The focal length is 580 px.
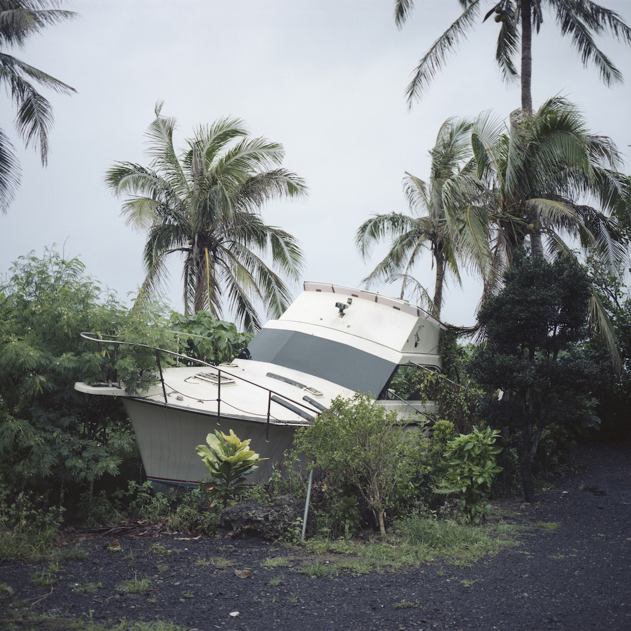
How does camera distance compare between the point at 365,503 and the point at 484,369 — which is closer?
the point at 365,503

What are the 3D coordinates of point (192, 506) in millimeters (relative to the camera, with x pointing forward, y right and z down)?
(7973, -1684, 2601)

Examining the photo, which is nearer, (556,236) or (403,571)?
(403,571)

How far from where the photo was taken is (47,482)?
798 cm

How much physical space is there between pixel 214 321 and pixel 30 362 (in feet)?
20.0

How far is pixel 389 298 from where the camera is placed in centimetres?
1091

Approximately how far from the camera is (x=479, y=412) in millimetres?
10734

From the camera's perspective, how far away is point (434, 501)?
9.01m

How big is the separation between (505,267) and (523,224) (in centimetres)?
100

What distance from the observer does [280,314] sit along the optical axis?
18.9 metres

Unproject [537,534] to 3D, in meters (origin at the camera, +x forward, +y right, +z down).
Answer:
(8.34, 3.17, 3.13)

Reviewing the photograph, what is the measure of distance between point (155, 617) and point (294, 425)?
3.31 m

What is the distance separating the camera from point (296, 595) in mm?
5609

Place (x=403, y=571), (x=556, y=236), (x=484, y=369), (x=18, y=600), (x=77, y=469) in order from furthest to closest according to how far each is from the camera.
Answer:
(x=556, y=236) > (x=484, y=369) > (x=77, y=469) > (x=403, y=571) > (x=18, y=600)

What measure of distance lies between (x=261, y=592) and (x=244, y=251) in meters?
14.2

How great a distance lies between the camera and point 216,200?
1659 cm

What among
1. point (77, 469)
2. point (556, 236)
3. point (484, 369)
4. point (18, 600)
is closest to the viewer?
point (18, 600)

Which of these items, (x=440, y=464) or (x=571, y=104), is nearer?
(x=440, y=464)

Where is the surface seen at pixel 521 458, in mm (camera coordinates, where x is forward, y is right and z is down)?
(12062, 4258, 2957)

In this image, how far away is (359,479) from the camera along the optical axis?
25.9ft

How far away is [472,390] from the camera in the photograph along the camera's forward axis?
1154 centimetres

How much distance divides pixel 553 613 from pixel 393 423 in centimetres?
306

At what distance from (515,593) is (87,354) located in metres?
5.80
